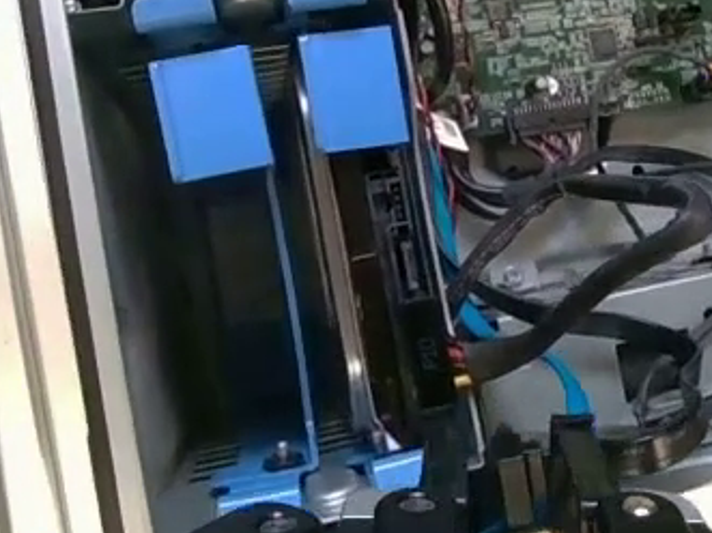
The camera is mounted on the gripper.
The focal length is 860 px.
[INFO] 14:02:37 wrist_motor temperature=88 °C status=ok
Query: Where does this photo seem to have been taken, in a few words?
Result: Inside an opened computer case
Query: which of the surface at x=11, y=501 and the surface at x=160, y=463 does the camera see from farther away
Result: The surface at x=11, y=501.
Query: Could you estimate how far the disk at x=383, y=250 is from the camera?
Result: 7.2 inches.
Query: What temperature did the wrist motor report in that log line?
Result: 88 °C
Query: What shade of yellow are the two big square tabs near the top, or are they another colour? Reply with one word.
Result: Blue
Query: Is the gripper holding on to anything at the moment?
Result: No, the gripper doesn't appear to be holding anything.
